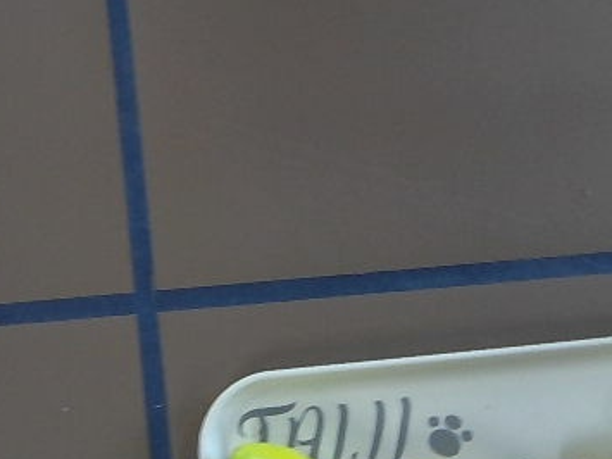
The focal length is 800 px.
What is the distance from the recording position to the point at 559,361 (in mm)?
370

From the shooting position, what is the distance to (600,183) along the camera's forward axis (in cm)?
37.6

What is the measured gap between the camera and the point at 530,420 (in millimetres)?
370

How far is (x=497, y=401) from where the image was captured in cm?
36.9

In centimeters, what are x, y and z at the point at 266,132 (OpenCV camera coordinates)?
(-1.8, -4.5, 37.1)

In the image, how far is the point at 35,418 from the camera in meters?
0.362

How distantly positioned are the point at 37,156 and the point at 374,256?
0.163 meters

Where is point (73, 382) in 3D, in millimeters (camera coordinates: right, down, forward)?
(-106, 69, 363)

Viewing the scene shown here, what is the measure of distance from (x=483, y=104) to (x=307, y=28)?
0.293 feet

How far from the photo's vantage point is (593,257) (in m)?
0.375

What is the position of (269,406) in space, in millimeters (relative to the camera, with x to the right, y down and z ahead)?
(-16, 80, 365)

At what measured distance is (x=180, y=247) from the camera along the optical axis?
0.367 meters

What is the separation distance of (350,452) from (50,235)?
0.554 ft

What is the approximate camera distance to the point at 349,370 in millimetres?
363

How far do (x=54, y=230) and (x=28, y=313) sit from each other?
0.039 meters

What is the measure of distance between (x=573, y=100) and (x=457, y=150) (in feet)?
0.195

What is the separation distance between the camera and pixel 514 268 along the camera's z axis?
373 millimetres
